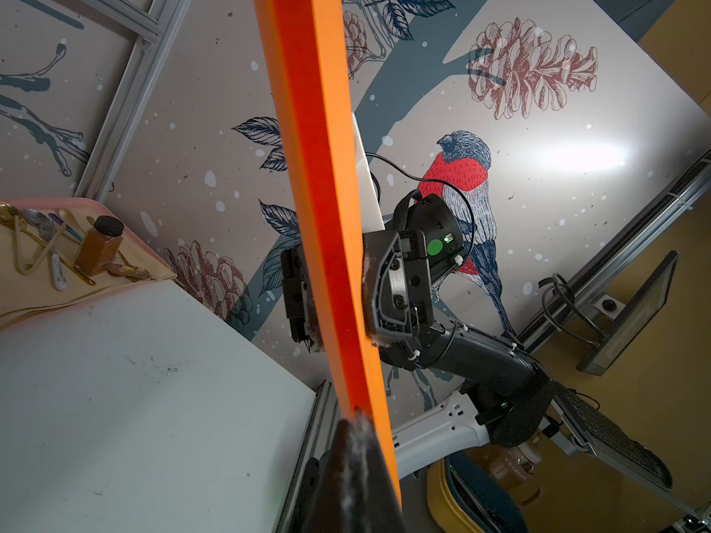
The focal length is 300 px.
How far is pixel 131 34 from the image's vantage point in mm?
599

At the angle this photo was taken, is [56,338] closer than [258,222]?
Yes

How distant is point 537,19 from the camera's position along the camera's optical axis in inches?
21.80

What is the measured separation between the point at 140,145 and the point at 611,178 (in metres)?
1.04

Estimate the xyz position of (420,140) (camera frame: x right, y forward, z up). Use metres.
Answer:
(0.138, 0.631, 0.251)

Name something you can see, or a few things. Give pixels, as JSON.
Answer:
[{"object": "paper", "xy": [323, 185]}]

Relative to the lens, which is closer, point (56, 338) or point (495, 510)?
point (56, 338)

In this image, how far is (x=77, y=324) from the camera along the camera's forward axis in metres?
0.50

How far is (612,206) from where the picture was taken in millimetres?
627

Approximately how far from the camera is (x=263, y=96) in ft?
2.09

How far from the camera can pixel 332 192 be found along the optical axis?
3.58 inches

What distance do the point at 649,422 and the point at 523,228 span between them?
61.5 cm

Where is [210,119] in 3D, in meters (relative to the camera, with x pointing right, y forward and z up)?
(-0.324, 0.661, 0.310)

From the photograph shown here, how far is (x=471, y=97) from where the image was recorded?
23.65 inches

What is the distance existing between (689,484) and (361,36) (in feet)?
4.42

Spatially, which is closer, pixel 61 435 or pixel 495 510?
pixel 61 435

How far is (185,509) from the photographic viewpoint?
411mm

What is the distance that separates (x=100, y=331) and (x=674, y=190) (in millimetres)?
1094
